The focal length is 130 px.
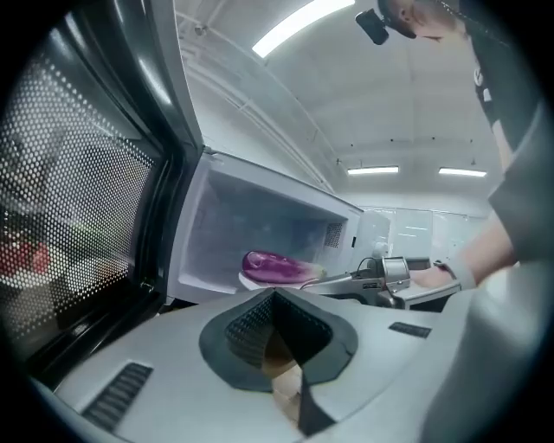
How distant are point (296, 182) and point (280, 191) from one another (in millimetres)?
34

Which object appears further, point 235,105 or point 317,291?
point 235,105

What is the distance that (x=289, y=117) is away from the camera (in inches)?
91.96

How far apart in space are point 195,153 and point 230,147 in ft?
8.036

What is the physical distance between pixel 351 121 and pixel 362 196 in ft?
7.143

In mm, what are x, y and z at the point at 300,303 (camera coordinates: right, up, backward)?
(15, -53, -75)

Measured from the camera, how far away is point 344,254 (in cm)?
25.1

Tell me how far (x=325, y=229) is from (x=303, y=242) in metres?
0.101

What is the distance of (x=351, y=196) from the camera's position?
148.58 inches

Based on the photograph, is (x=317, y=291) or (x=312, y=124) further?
(x=312, y=124)

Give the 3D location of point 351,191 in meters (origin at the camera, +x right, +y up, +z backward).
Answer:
(2.371, 0.947, -3.785)

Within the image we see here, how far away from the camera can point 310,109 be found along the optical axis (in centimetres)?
235.4

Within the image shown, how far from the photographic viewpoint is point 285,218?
1.564 ft

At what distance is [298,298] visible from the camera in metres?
0.081

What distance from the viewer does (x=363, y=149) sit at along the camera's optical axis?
293.9cm

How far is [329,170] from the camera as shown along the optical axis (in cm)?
362.8

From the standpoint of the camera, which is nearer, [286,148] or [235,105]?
[235,105]

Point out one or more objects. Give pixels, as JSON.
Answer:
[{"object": "eggplant", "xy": [276, 266]}]
